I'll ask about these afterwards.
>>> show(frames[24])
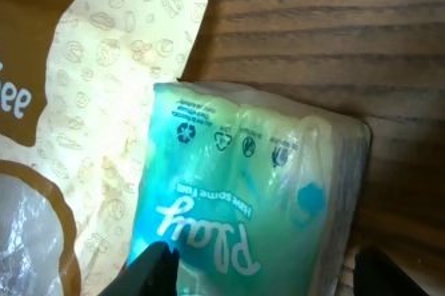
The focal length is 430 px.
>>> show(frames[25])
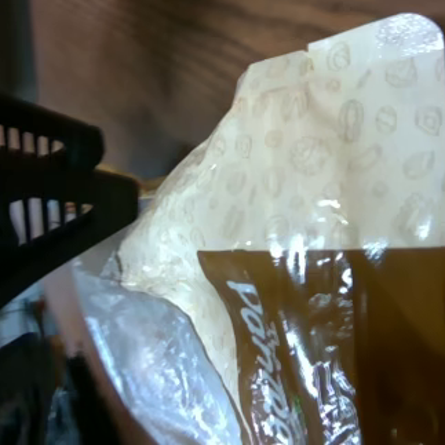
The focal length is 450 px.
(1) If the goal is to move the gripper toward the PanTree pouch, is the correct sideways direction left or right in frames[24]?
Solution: left
